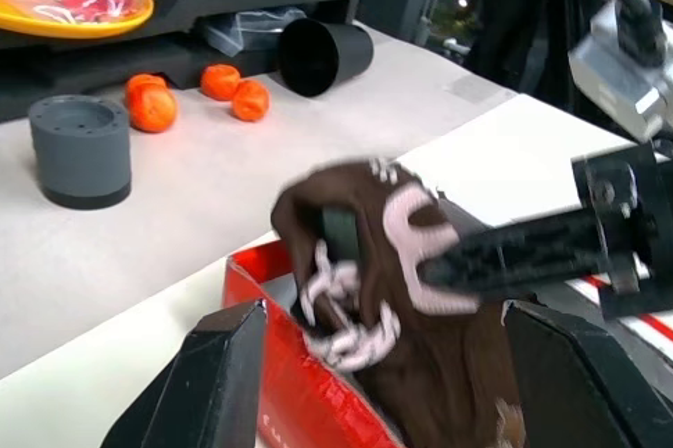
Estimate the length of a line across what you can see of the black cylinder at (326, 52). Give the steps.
Physical size ≈ 6.5 cm
Edge pixels: (326, 24), (326, 90)
Size in the image = 90 − 24 = 66 px
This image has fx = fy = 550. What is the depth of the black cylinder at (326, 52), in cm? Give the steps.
Distance = focal length × physical size ÷ size in the image = 550 × 6.5 ÷ 66 = 54.2 cm
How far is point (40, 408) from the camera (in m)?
0.252
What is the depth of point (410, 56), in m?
0.766
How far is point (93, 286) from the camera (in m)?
0.317
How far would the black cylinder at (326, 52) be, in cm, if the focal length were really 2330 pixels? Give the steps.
Distance = focal length × physical size ÷ size in the image = 2330 × 6.5 ÷ 66 = 229.5 cm
